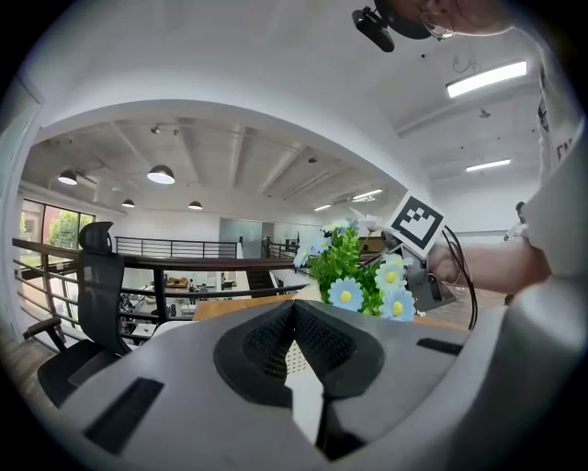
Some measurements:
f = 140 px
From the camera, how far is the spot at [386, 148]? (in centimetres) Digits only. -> 187
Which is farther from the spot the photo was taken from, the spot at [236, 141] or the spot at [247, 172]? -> spot at [247, 172]
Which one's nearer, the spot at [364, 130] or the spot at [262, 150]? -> spot at [364, 130]
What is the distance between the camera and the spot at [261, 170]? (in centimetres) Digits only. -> 489
